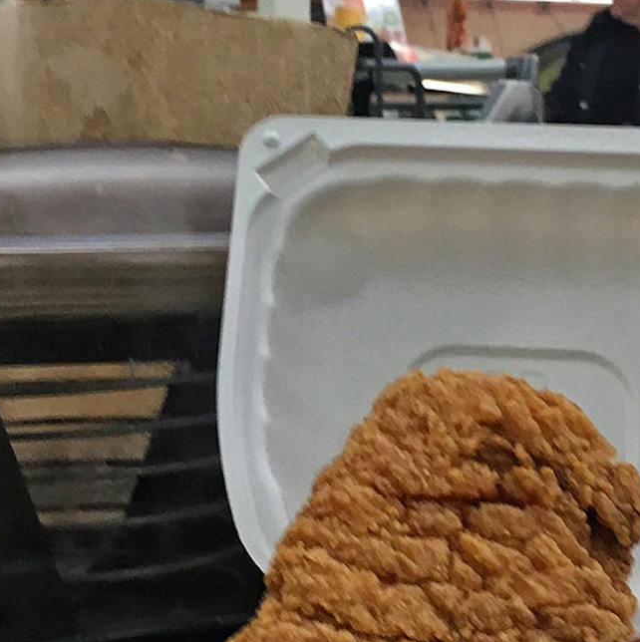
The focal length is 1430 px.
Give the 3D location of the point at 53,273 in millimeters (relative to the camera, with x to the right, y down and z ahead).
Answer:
(-140, -25, 758)

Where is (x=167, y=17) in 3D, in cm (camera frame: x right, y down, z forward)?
(-9, -18, 85)

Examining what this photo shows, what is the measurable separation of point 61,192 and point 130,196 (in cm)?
4

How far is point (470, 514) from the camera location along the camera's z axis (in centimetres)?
64

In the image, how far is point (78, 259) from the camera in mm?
765

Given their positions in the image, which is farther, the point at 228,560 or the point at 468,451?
the point at 228,560

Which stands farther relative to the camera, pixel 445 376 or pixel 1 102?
pixel 1 102

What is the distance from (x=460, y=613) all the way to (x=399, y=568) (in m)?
0.03

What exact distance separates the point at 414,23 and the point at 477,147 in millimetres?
19257

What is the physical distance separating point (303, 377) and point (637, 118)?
2.81 meters

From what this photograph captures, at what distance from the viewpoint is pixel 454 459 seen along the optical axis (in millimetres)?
642

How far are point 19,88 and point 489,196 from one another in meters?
0.28

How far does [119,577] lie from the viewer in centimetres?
79

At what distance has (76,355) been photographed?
772mm

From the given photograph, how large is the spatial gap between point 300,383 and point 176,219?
4.5 inches

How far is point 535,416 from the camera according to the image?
0.65 m

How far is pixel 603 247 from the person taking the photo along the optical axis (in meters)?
0.83

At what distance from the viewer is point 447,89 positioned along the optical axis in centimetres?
313

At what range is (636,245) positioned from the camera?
83 centimetres

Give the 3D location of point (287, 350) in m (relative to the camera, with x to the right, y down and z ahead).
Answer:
(-0.02, 0.02, 0.80)
